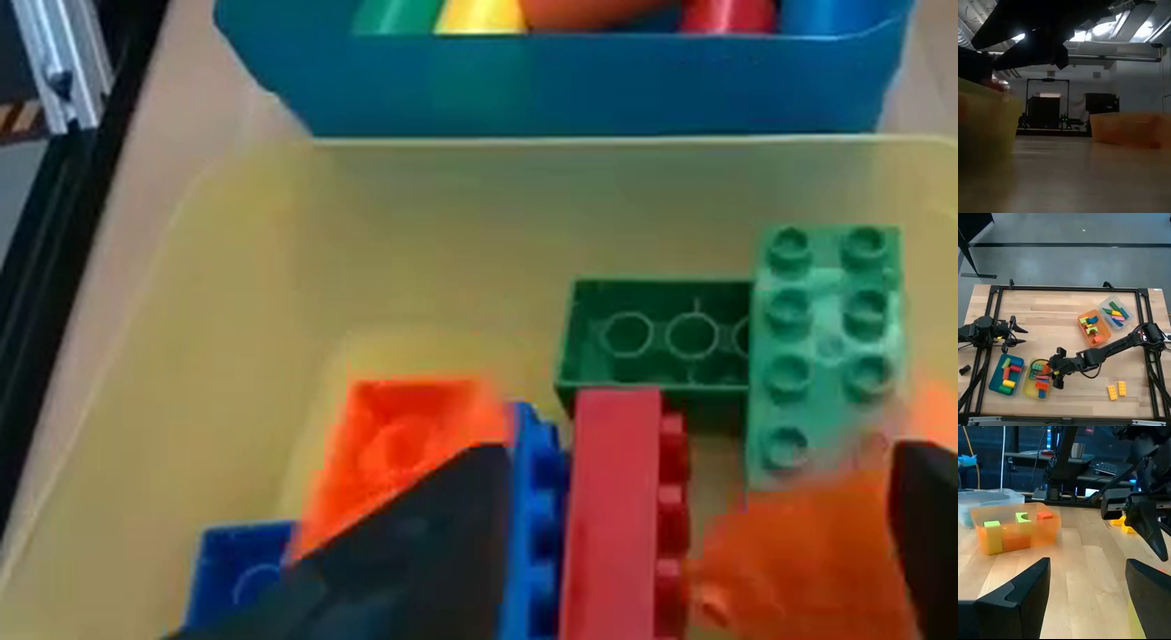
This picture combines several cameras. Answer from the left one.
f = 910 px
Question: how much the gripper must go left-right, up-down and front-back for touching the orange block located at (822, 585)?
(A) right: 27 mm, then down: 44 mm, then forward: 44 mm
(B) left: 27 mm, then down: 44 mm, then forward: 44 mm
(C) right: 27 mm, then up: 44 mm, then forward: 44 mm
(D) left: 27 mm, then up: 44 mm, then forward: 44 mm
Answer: A

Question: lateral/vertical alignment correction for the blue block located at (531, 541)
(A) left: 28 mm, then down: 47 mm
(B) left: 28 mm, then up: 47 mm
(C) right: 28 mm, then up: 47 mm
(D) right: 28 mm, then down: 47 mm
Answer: A

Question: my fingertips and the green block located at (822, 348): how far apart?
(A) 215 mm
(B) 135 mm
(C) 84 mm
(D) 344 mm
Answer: C

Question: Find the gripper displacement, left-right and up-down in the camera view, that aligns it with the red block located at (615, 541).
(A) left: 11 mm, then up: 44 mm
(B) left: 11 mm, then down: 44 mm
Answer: B

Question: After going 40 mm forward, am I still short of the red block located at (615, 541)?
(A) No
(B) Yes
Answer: B

